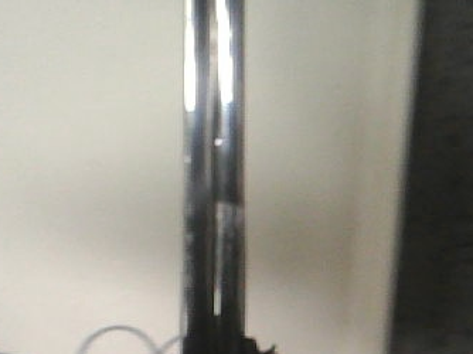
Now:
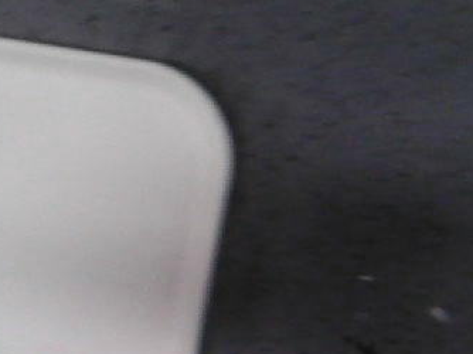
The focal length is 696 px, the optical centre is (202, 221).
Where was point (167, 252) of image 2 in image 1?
out of view
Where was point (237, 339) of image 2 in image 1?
[455, 108]
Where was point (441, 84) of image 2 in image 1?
out of view
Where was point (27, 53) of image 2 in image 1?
out of view
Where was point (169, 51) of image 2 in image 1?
out of view
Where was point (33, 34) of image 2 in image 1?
out of view
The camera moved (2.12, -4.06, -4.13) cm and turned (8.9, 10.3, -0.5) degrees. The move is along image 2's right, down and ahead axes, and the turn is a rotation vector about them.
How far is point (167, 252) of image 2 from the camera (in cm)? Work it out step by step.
In image 1: out of view, so can't triangulate
Estimated depth ~ 23.8 cm
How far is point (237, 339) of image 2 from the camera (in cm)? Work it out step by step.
In image 1: (455, 108)
Lens distortion: small
With the camera's turn undone = (455, 108) rotated by (-8.9, -10.3, 0.5) degrees = (319, 222)
Shift in y = 222 - 339 = -117 px
Pixels from centre = 222 - 221 = 1 px
Depth = (focal length * move down - pixels from centre * move ahead) / shift = (696 * (-4.06) - 1 * (-4.13)) / (-117) = (-2825.76 - (-4.13)) / (-117) = -2821.63 / (-117) = 24.1 cm
